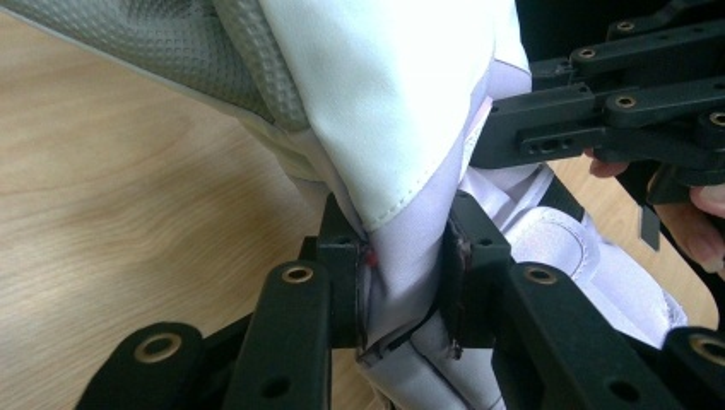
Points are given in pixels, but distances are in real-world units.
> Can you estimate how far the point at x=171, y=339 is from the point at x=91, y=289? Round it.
It's about 0.11 m.
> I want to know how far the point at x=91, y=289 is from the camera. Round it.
Estimated at 0.14 m.
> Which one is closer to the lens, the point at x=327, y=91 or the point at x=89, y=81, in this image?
The point at x=327, y=91, I think.
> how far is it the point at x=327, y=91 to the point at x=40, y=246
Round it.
Around 0.14 m.
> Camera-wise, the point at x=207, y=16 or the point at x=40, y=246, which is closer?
The point at x=207, y=16, by the look of it.
